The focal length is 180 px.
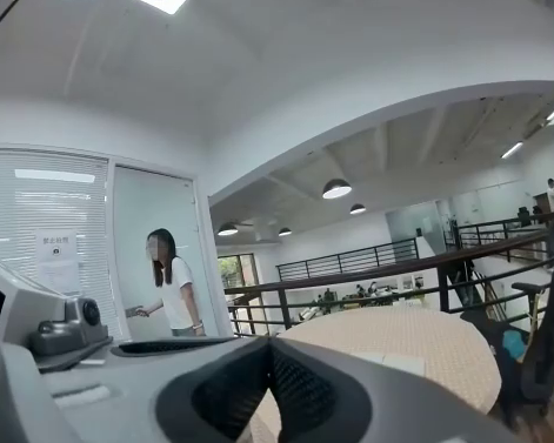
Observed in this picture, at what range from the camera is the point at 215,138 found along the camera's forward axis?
2.50 metres

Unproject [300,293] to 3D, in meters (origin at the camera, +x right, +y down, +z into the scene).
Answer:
(1.222, 3.611, 8.392)

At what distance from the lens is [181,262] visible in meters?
1.77

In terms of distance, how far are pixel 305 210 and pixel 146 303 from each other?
7504mm

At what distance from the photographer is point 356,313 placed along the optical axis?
3.482 feet

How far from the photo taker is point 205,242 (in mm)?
2068

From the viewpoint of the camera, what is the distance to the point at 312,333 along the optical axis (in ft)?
2.99

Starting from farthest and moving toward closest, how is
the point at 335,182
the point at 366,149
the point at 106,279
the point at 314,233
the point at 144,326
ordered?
the point at 314,233, the point at 366,149, the point at 335,182, the point at 144,326, the point at 106,279

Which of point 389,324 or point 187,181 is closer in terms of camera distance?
point 389,324

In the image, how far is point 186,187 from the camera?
82.88 inches

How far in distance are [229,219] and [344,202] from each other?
4839 mm

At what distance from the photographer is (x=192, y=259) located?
191.8cm

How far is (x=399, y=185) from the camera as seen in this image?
21.126ft

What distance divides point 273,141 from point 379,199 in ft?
21.44

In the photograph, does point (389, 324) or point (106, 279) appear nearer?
point (389, 324)

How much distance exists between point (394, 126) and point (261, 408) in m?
5.89

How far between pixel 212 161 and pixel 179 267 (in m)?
1.56

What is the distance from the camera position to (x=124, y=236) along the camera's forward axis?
1.34 m

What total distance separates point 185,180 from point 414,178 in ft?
25.86

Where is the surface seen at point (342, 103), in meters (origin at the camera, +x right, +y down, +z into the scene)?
(0.623, -1.134, 1.519)

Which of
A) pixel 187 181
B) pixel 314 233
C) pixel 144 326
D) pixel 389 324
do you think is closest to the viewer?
pixel 389 324

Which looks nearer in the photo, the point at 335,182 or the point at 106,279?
the point at 106,279

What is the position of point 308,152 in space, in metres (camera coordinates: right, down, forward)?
(0.337, -0.744, 1.850)
